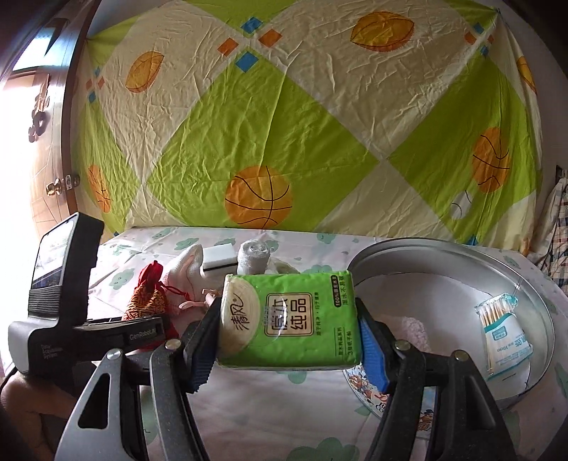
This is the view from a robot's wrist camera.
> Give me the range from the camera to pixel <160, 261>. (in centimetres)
~37.3 centimetres
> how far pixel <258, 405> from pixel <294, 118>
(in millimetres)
~426 millimetres
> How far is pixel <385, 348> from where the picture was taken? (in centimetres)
~7.1 centimetres
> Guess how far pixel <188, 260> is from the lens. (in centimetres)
~26.0 centimetres
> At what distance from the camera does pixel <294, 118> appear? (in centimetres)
~35.7 centimetres
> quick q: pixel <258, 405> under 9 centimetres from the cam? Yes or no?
no
